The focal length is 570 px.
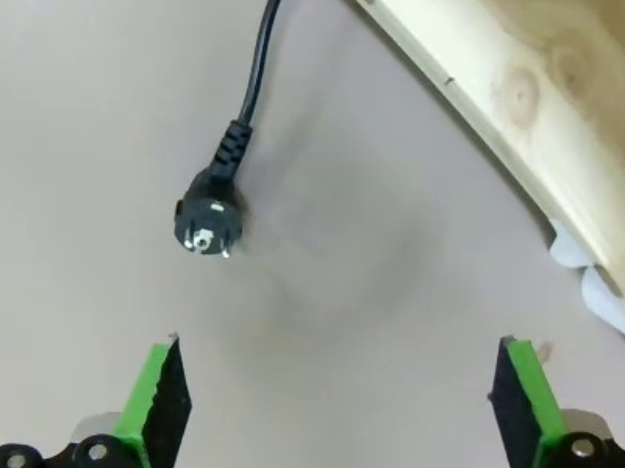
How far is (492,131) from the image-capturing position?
241mm

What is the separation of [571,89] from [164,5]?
227mm

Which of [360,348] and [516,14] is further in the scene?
[360,348]

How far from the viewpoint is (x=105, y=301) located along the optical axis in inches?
12.55

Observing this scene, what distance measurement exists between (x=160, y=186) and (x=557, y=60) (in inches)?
8.64

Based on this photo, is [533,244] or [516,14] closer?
[516,14]

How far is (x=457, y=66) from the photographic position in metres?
0.234

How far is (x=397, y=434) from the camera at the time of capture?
31.7 centimetres

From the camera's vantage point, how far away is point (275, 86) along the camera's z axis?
0.305m

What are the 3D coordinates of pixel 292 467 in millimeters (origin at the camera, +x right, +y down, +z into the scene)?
(-12, 141, 321)

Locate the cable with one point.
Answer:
(257,78)

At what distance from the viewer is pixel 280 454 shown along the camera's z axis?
1.053 feet

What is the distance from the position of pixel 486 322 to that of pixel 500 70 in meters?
0.146

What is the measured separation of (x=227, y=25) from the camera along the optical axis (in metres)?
0.304

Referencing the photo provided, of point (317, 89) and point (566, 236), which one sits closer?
point (566, 236)

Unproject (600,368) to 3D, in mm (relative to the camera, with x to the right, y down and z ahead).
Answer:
(176, 85, 310)

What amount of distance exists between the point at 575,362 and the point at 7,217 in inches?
14.13

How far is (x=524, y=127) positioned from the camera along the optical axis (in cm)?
23.4
